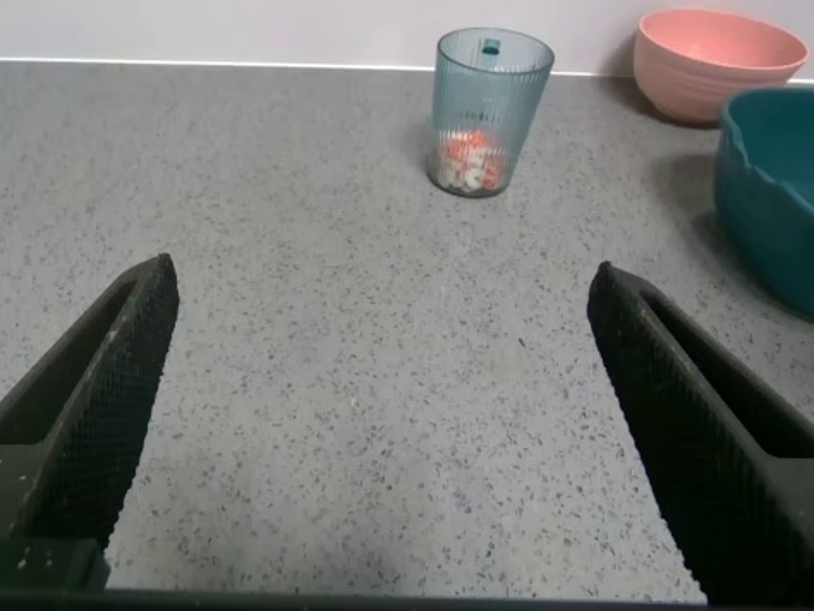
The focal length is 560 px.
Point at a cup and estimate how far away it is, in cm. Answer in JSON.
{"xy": [492, 110], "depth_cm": 40.8}
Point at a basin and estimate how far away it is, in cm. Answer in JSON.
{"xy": [811, 225], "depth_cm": 32.5}
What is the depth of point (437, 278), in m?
0.393
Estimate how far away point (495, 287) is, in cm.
38.9
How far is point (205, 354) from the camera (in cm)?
34.1
